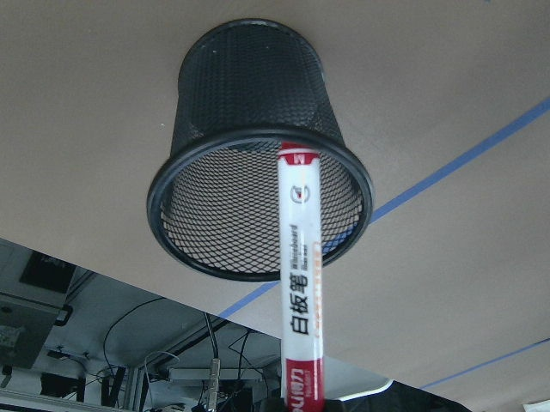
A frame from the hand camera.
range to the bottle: bottle not visible
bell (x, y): not found
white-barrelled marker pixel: [298, 283]
